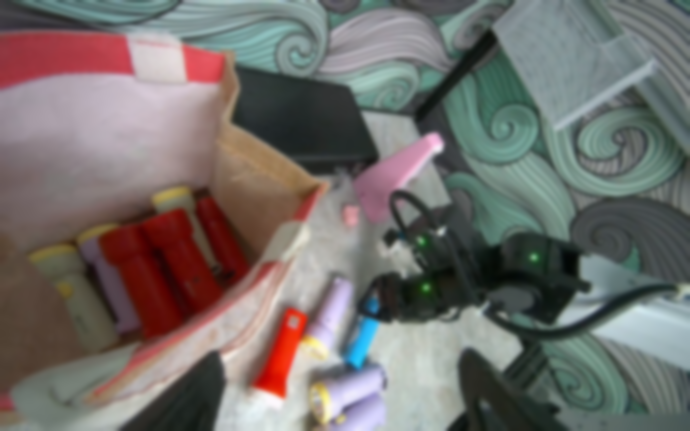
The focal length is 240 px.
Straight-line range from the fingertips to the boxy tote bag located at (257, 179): 18.5 centimetres.
